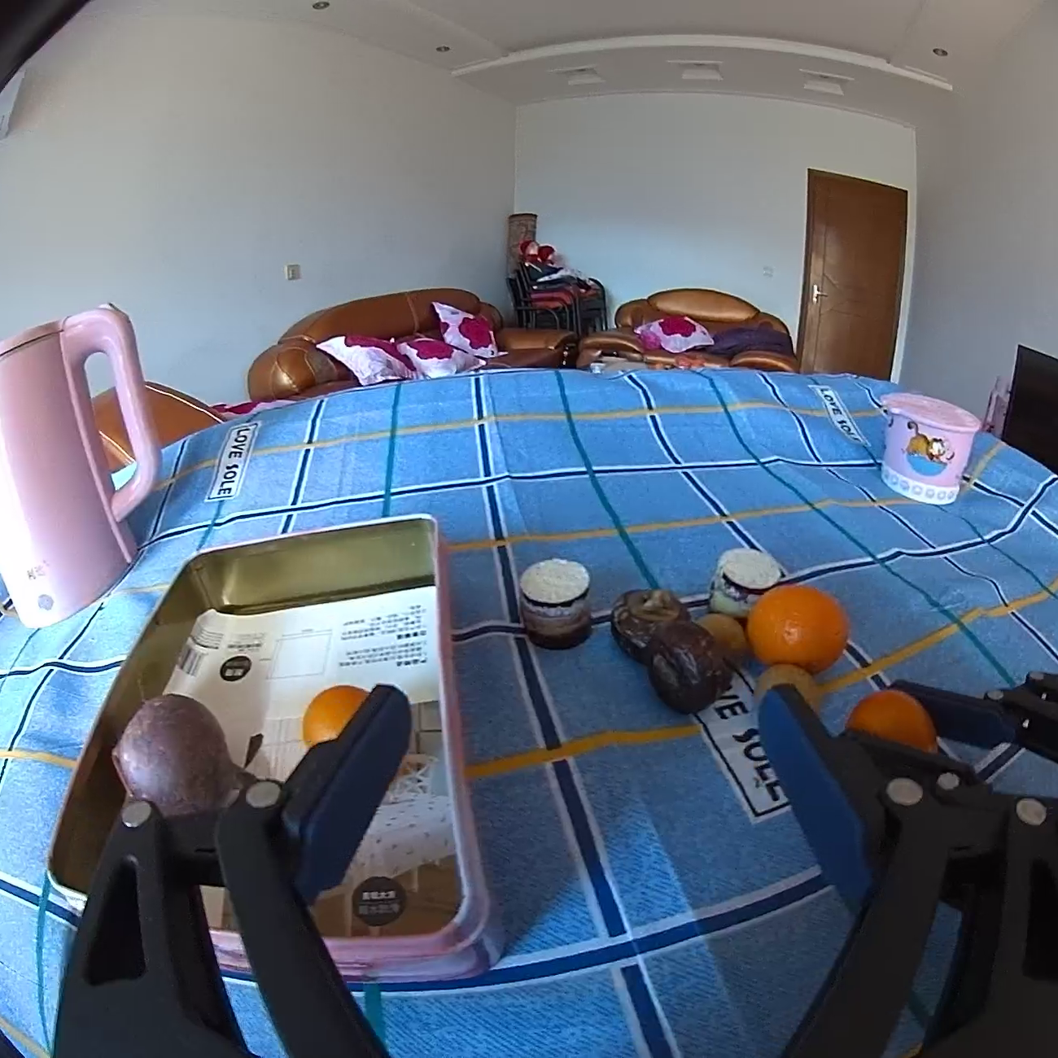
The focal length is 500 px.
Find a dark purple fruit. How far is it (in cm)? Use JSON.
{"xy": [689, 674], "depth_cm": 18.2}
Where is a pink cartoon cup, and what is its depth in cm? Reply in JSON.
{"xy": [929, 435], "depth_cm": 35.5}
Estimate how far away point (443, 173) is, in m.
2.81
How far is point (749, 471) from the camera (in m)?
0.41
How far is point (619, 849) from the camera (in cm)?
14.3
